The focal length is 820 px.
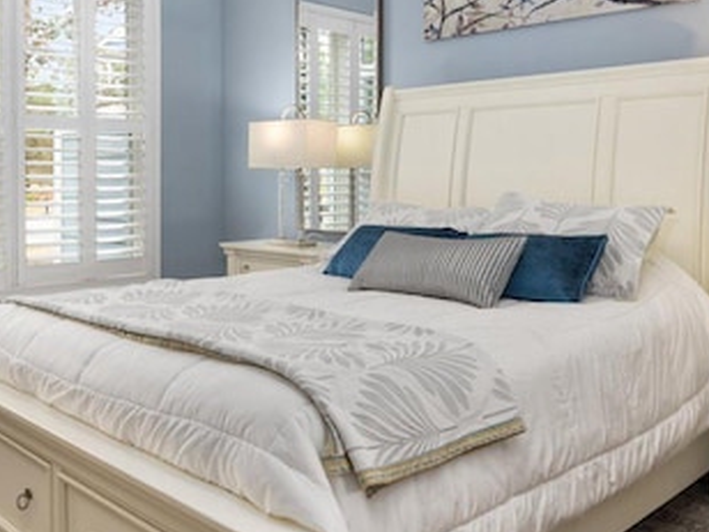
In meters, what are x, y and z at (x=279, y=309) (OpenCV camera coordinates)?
(-0.22, 0.13, 2.33)

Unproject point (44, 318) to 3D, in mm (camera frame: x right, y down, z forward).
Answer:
(-929, 159, 2353)

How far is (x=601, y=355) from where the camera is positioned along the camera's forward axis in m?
2.30

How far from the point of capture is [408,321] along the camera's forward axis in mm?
2398

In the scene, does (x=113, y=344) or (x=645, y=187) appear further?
(x=645, y=187)

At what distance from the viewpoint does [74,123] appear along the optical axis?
4.50 m

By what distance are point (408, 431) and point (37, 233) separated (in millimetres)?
3330

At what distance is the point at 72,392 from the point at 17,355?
36cm

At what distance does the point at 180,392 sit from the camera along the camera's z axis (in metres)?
1.74

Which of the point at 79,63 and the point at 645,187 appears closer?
the point at 645,187

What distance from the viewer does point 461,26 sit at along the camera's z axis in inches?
158

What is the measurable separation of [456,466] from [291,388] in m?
0.40

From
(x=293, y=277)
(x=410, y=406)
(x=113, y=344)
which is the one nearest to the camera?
(x=410, y=406)

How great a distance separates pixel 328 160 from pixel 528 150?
107 centimetres

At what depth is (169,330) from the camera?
6.50 ft

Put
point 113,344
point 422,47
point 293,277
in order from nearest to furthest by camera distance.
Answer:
1. point 113,344
2. point 293,277
3. point 422,47

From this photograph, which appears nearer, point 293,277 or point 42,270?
point 293,277

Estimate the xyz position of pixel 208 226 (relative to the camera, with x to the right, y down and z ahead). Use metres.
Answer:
(-0.97, -0.26, 5.30)

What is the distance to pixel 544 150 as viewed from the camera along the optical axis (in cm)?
356

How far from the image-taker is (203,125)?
206 inches

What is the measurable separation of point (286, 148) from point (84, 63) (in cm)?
137

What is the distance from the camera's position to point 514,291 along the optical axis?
277 cm

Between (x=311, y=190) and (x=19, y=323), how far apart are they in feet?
8.53
